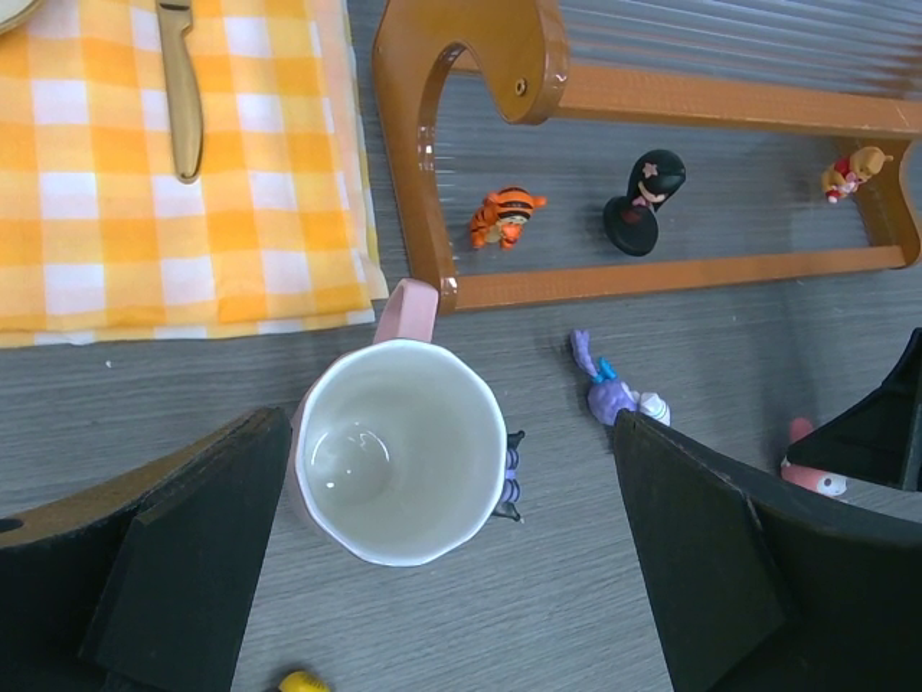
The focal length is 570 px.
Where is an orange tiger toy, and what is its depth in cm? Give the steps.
Pixel: (497, 222)
Endpoints: (483, 202), (521, 232)
Size in pixels = sqrt((521 - 483)^2 + (232 - 202)^2) = 48 px
Real size ≈ 2.8 cm
Distance from the camera = focal length * real size / size in pixels = 570 * 2.8 / 48 = 33.2 cm
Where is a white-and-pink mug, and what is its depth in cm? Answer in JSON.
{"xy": [398, 446], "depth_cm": 30.0}
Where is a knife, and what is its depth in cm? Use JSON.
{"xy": [188, 94], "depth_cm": 31.8}
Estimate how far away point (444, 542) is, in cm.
20.5
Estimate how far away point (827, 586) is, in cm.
6.4
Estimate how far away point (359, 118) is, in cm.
35.9
